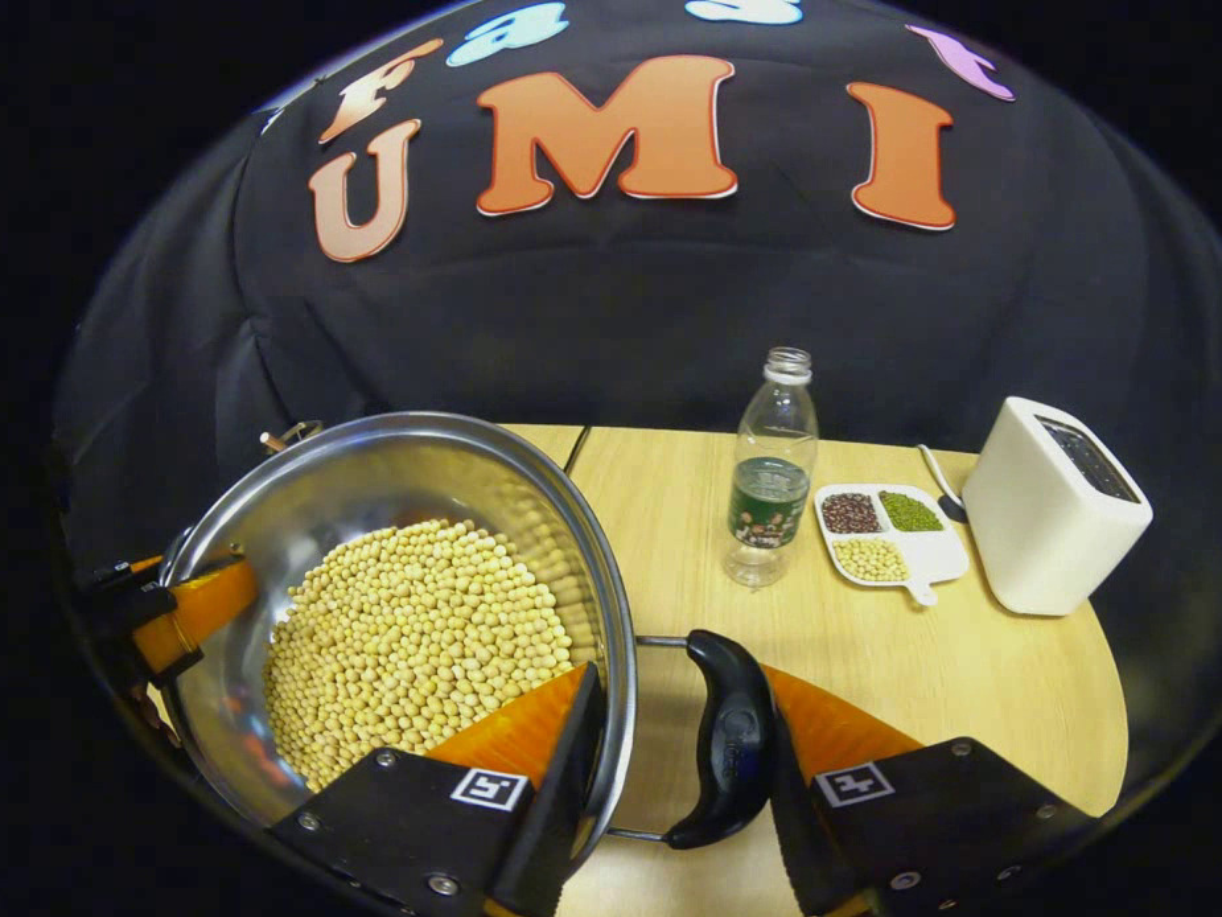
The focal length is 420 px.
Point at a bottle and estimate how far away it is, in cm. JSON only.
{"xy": [777, 427], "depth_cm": 25.9}
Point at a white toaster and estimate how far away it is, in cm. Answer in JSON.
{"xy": [1024, 523], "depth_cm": 26.5}
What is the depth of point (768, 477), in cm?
27.6
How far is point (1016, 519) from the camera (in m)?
0.280
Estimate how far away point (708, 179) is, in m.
0.375
